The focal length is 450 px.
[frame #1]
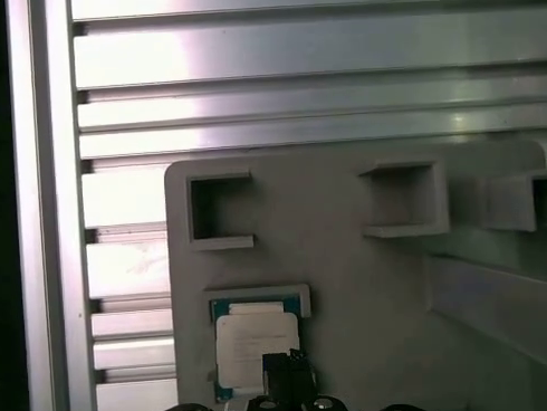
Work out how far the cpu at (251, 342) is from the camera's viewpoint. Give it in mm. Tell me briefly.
From the lens, the cpu at (251, 342) is about 231mm away.

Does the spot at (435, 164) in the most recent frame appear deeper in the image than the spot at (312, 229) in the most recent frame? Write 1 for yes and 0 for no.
0

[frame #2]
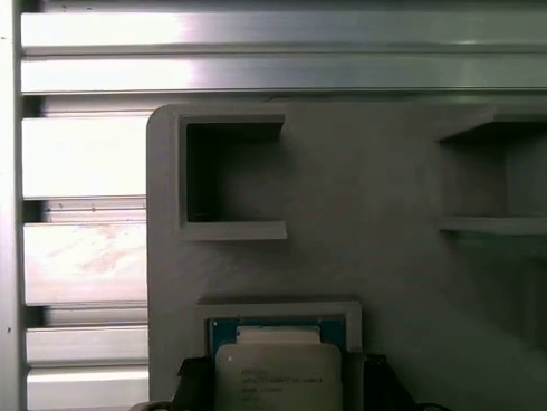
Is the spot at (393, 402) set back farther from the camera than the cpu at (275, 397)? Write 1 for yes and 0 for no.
0

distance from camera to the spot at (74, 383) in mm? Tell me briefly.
The spot at (74, 383) is at a depth of 165mm.

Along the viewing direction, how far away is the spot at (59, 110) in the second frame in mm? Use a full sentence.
The camera is separated from the spot at (59, 110) in the second frame by 167mm.

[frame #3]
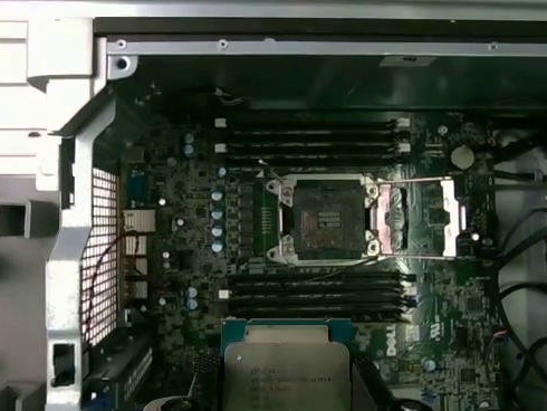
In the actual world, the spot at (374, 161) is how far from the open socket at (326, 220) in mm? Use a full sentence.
The open socket at (326, 220) lies at a distance from the spot at (374, 161) of about 64mm.

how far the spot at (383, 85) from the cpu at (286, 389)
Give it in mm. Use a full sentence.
As the crow flies, the spot at (383, 85) to the cpu at (286, 389) is 230mm.

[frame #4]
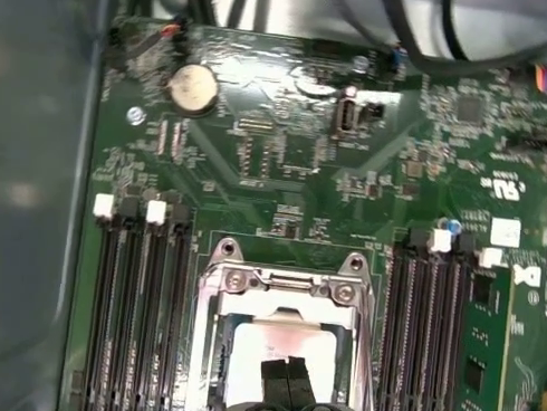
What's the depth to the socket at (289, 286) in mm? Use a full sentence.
The distance from the camera to the socket at (289, 286) is 187mm.

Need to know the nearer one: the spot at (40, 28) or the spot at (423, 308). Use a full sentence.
In the depth comparison of the spot at (40, 28) and the spot at (423, 308), the closer one is the spot at (40, 28).

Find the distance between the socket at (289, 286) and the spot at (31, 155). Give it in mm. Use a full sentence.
The 3D distance between the socket at (289, 286) and the spot at (31, 155) comes to 110mm.

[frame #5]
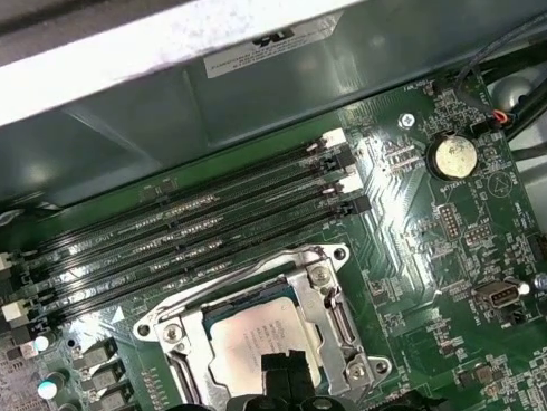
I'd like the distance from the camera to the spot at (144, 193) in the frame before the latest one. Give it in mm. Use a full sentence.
The spot at (144, 193) in the frame before the latest one appears at a camera distance of 187mm.

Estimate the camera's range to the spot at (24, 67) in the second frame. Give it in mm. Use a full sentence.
The estimated depth of the spot at (24, 67) in the second frame from the camera is 164mm.

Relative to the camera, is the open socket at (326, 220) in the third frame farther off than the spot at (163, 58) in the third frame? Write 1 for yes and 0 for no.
1

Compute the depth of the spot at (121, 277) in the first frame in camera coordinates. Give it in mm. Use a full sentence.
The camera depth at the spot at (121, 277) in the first frame is 250mm.

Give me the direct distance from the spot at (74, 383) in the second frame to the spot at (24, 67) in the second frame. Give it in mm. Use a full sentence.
The distance from the spot at (74, 383) in the second frame to the spot at (24, 67) in the second frame is 122mm.

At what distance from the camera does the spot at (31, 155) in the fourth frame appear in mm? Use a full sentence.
Looking through the camera, the spot at (31, 155) in the fourth frame is about 141mm away.

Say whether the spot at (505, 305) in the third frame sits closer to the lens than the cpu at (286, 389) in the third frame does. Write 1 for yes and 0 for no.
0

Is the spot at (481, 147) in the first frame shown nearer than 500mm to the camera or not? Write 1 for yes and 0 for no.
1

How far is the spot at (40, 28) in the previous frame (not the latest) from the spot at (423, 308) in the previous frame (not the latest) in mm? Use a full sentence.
The Euclidean distance from the spot at (40, 28) in the previous frame (not the latest) to the spot at (423, 308) in the previous frame (not the latest) measures 180mm.

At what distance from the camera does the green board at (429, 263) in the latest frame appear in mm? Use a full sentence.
In camera coordinates, the green board at (429, 263) in the latest frame has a depth of 209mm.

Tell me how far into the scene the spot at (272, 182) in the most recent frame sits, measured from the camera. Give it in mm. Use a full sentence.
The distance between the camera and the spot at (272, 182) in the most recent frame comes out to 200mm.

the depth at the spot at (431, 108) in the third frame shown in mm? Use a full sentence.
The image puts the spot at (431, 108) in the third frame shown at a depth of 376mm.

